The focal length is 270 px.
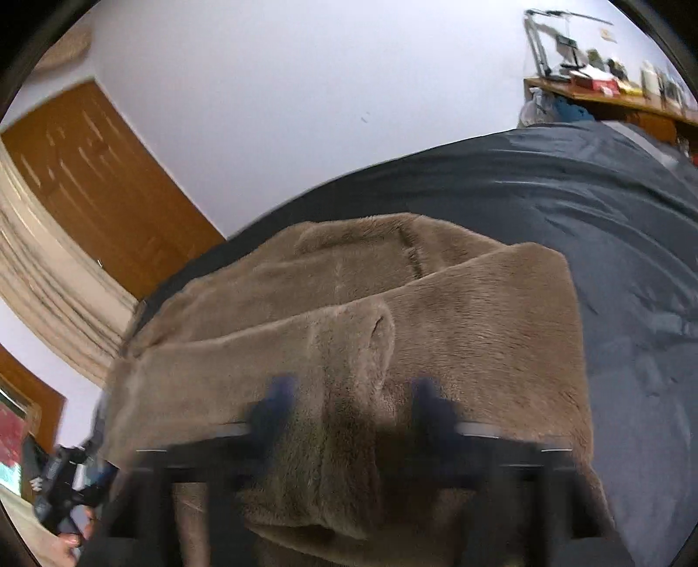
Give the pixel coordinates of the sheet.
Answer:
(610, 217)

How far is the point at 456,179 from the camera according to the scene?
0.24 meters

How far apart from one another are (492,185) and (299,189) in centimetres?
147.6

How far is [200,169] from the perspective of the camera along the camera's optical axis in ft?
4.45

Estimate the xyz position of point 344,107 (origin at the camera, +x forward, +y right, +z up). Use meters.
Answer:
(1.094, -0.049, 1.002)

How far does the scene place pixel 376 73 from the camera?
937mm

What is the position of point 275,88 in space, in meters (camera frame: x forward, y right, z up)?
(0.997, -0.398, 1.103)

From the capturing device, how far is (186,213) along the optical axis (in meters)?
1.50

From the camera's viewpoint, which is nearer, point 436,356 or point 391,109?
point 436,356

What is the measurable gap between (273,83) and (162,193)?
0.97 metres

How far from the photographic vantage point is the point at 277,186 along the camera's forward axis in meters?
1.48

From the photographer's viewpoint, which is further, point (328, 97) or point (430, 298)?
point (328, 97)

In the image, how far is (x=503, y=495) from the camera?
41 mm

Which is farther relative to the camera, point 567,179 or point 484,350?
point 567,179

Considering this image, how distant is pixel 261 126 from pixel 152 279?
1035 millimetres

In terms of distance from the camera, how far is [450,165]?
0.27m

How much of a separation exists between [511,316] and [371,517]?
0.10m

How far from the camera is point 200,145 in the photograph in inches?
48.18
